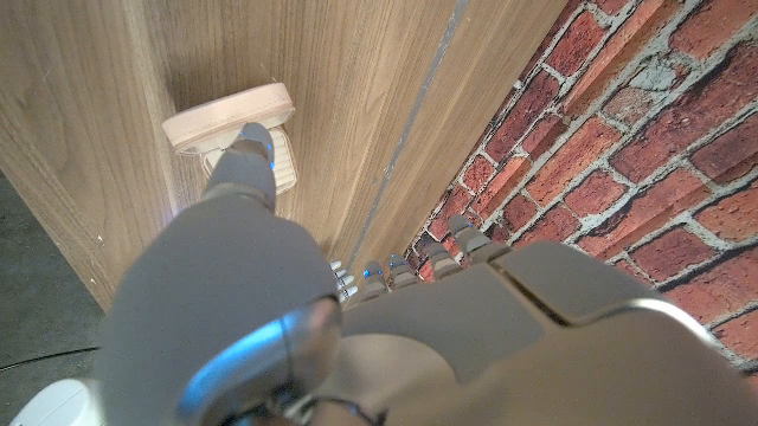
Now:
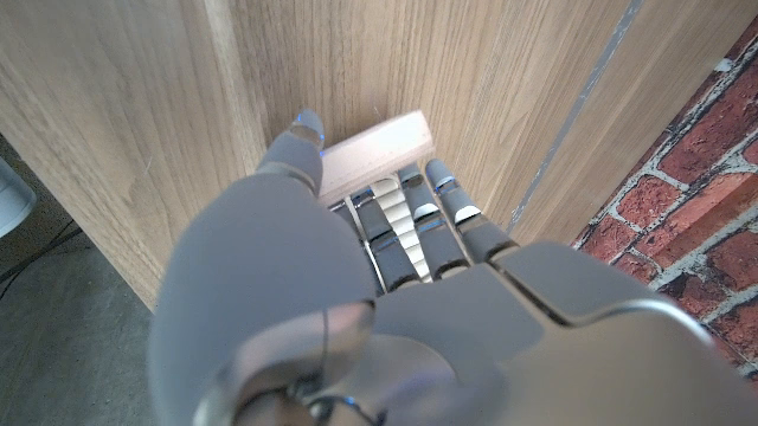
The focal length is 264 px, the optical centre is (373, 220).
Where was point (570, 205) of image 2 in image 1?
[430, 171]
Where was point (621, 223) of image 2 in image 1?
[464, 189]
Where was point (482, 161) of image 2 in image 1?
[355, 123]
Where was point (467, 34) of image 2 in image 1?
[331, 24]
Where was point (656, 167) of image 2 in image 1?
[484, 149]
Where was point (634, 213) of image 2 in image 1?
[471, 182]
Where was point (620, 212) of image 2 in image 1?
[464, 181]
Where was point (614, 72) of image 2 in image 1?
[444, 74]
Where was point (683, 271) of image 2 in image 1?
[493, 222]
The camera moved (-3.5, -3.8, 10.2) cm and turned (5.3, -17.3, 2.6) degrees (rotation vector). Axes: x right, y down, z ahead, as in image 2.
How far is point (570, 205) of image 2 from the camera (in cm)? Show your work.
Match in image 1: (430, 171)
Lens distortion: small
Corrected for the turn = (430, 171) rotated by (-5.3, 17.3, -2.6) degrees = (519, 187)
Parallax in x = 519 - 570 = -51 px
Pixels from centre = 519 - 373 = 146 px
Depth = (focal length * move right - pixels from centre * move ahead) / parallax = (264 * (-3.5) - 146 * 10.2) / (-51) = (-924 - 1489.2) / (-51) = -2413.2 / (-51) = 47.3 cm
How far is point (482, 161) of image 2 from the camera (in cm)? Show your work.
Match in image 1: (355, 123)
Lens distortion: small, but non-square pixels can throw off triangulation
Depth by eye ~ 29.5 cm
